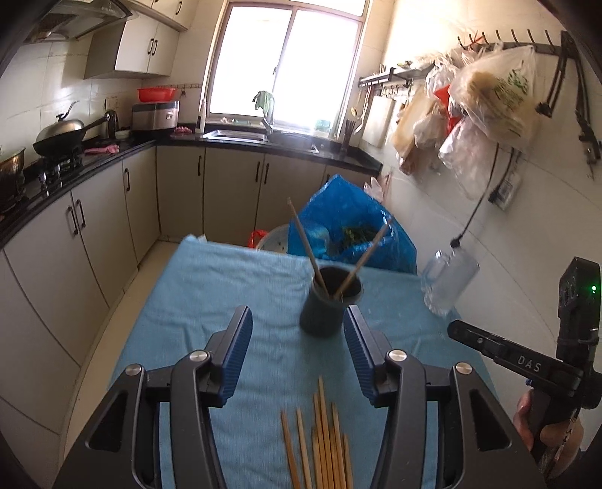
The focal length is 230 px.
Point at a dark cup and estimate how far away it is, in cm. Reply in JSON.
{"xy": [320, 318], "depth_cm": 34.2}
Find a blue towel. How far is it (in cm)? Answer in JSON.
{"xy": [207, 279], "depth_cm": 41.6}
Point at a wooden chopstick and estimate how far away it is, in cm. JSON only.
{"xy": [283, 415], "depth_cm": 24.7}
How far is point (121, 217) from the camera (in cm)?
95.6
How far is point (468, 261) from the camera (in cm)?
42.1
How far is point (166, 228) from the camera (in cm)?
149.1
